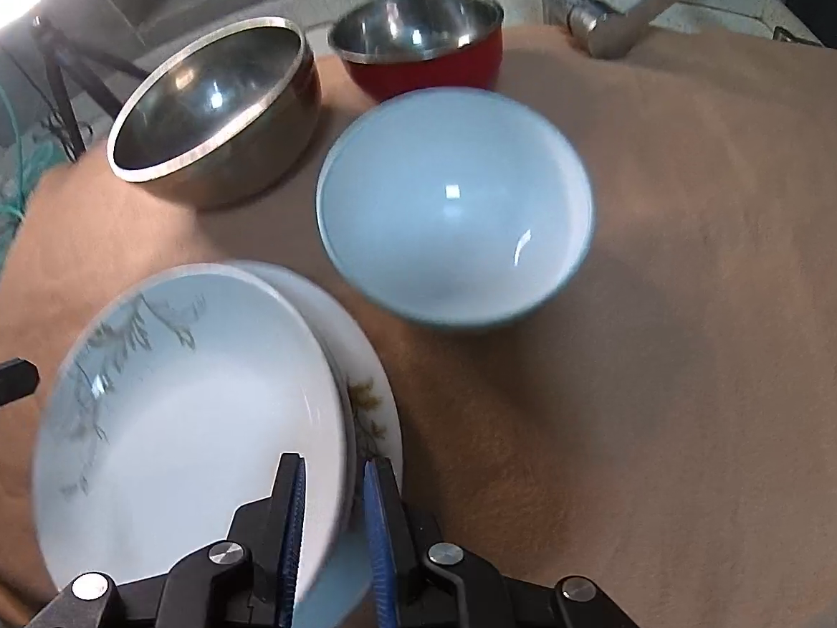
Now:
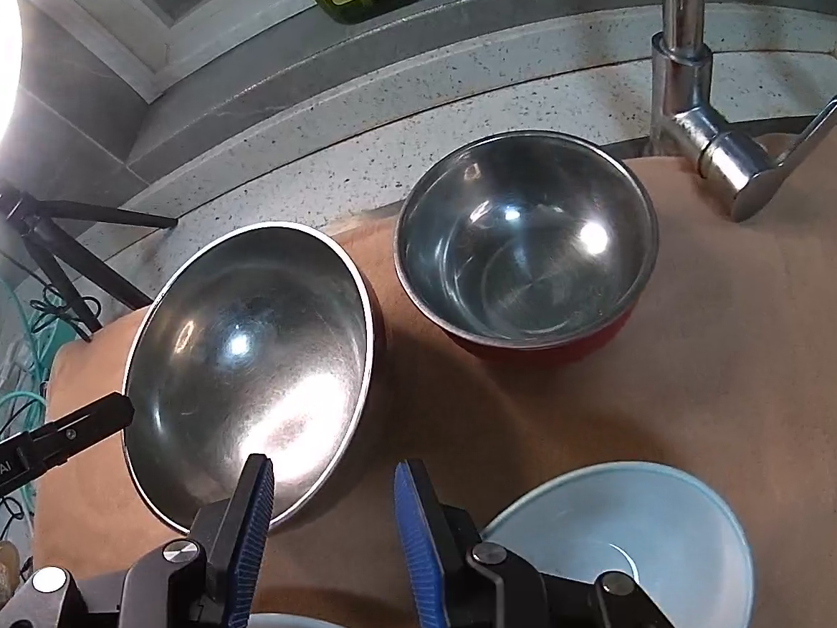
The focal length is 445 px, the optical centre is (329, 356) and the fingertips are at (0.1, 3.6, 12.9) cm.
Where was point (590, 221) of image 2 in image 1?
[466, 35]
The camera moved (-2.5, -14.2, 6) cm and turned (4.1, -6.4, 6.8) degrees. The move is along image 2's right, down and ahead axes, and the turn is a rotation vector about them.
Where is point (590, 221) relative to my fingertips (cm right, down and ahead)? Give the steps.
In image 1: (466, 35)
Lens distortion: too large to triangulate
Depth ≈ 16.4 cm
Right of the camera ≈ 11.4 cm
Down from the camera ≈ -5.9 cm
From the fingertips = (right, down, depth) − fingertips = (11.4, -5.9, 16.4) − (0.1, 3.6, 12.9) = (11.3, -9.5, 3.5) cm
Between the fingers? no
